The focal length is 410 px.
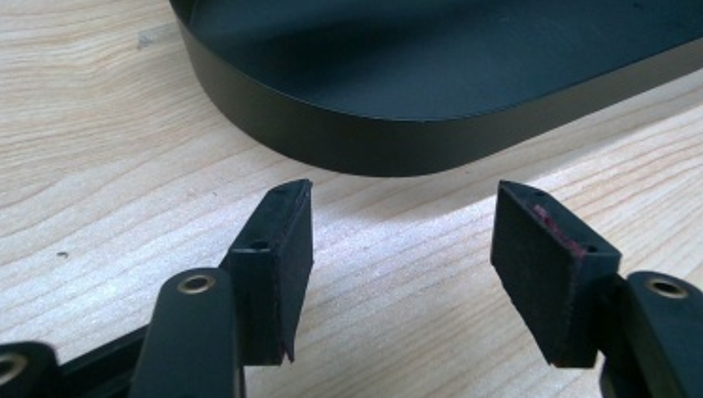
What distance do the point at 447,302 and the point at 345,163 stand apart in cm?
5.3

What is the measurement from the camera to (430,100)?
0.501ft

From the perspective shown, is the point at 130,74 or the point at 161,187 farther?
the point at 130,74

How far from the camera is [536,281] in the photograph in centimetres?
8.0

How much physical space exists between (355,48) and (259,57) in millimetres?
38

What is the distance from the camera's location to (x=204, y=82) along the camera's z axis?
0.461 ft

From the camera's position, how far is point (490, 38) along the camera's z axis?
0.565 ft

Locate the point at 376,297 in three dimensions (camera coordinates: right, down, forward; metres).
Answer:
(0.007, 0.028, 0.118)

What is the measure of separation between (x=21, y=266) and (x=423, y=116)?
13.2 cm

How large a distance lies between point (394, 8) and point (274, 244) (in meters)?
0.142

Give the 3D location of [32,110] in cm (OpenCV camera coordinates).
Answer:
(-10.7, -3.0, 14.0)

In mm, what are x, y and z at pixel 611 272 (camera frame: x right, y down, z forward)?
(44, 12, 67)

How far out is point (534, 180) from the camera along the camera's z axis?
142mm

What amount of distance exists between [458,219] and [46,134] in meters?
0.138

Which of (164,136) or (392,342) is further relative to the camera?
(164,136)

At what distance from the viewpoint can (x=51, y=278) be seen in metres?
0.114

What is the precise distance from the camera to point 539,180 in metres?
0.142

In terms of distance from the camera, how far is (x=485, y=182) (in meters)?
0.140

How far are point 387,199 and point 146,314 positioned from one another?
7.7 cm

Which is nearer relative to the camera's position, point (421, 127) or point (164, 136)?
point (421, 127)

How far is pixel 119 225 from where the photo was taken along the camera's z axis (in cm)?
12.3
